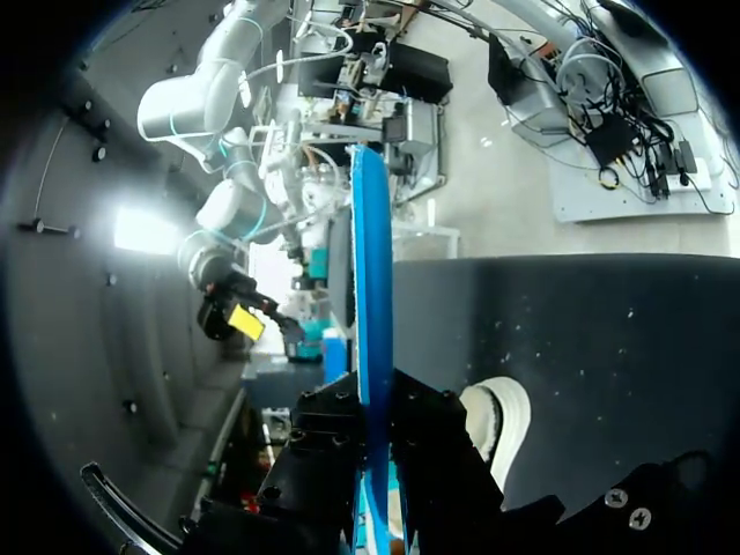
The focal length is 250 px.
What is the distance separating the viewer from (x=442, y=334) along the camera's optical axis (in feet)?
1.219

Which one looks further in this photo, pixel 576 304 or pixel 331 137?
pixel 331 137

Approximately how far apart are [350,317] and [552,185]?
119.4 cm

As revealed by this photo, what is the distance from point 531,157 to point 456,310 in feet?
3.459

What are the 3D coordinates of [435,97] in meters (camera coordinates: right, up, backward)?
(0.484, 1.557, -1.558)

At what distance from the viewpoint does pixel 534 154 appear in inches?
33.91

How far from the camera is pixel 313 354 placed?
6.283 ft

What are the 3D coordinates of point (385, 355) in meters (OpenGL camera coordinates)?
(0.003, -0.024, -0.082)

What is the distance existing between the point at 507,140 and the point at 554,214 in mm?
583

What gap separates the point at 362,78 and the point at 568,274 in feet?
7.089

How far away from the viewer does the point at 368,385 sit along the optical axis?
81 mm

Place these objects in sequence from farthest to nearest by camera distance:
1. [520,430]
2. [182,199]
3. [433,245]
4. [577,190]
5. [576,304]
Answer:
[182,199], [433,245], [577,190], [520,430], [576,304]

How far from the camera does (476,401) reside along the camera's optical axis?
206 millimetres

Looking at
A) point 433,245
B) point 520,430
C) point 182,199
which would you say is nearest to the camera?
point 520,430

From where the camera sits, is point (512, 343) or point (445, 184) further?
point (445, 184)

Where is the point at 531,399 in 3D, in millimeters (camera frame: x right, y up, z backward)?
(154, -115, -190)

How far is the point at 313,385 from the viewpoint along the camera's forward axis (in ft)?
5.633

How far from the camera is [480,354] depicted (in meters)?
0.278

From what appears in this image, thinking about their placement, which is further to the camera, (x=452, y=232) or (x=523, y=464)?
(x=452, y=232)

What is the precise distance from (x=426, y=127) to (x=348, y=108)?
816 mm

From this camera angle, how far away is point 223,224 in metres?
0.374

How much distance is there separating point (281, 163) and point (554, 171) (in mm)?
1339

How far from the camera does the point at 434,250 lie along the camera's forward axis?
1789 mm
